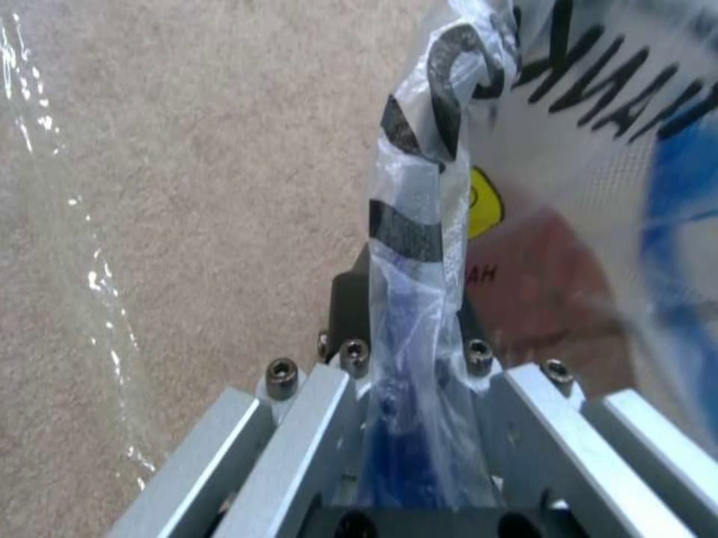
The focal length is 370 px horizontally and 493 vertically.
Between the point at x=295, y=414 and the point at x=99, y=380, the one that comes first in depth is the point at x=295, y=414.
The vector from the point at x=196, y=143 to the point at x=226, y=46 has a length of 3.7 inches.
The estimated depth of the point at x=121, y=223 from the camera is 12.5 inches.
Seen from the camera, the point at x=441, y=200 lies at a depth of 4.0 inches.
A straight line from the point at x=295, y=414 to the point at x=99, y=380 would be 11.5 inches long.
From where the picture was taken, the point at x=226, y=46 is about 15.3 inches away.
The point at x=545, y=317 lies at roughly 8.7 inches from the camera.
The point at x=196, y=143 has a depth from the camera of 13.9 inches.
